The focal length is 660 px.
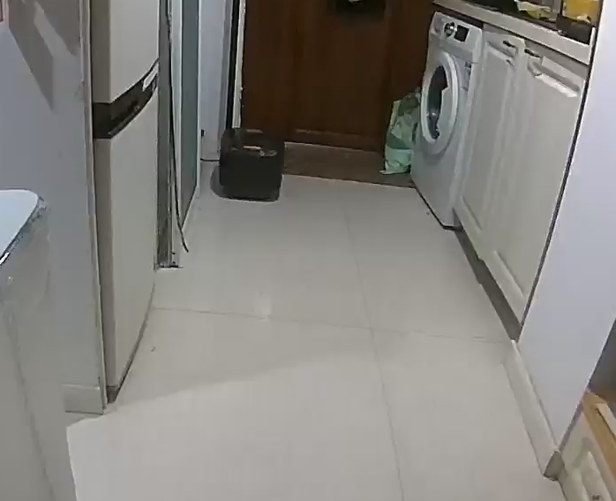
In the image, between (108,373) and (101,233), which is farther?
(108,373)

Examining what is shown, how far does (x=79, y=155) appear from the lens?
117.5cm

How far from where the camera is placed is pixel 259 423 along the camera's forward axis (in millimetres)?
1472

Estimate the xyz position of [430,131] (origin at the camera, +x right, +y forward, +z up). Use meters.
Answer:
(0.535, 2.816, 0.530)

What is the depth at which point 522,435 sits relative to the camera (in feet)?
5.117

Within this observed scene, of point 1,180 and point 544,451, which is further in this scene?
point 544,451

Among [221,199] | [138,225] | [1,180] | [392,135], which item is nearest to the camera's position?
[1,180]

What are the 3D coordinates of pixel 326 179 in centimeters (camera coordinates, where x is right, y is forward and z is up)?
(8.6, 299.1, 32.3)

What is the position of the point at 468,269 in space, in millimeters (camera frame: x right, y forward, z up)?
(584, 2360, -50)

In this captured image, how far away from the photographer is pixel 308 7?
9.907ft

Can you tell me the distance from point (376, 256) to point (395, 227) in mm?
310

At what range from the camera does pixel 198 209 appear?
2529 millimetres

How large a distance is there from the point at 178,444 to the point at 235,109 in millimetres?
2029

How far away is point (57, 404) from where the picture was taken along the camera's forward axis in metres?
0.669

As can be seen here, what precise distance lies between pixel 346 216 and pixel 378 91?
2.945ft

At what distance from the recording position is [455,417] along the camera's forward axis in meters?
1.589

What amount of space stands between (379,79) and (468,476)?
7.346 ft

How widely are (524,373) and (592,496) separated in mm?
489

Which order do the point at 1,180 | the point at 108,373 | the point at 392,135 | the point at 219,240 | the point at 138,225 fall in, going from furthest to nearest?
the point at 392,135 > the point at 219,240 > the point at 138,225 > the point at 108,373 > the point at 1,180

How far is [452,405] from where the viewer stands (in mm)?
1635

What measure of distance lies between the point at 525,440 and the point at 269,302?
0.848 m

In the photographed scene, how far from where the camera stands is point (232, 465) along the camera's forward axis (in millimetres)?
1339
